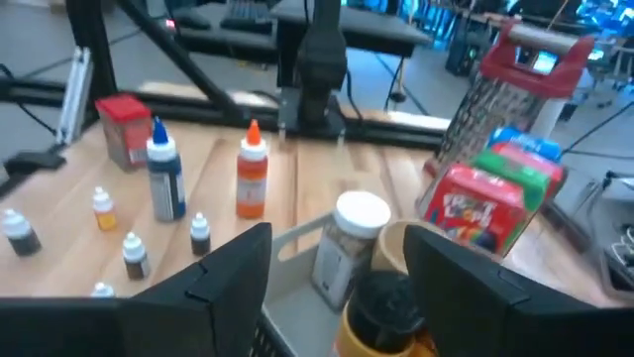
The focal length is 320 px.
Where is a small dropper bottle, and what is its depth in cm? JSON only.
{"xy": [102, 202], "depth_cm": 32.5}
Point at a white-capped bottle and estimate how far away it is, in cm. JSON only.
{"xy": [135, 254], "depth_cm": 28.5}
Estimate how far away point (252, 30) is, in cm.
96.0
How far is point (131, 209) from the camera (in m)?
0.37
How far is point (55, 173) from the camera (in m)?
0.41
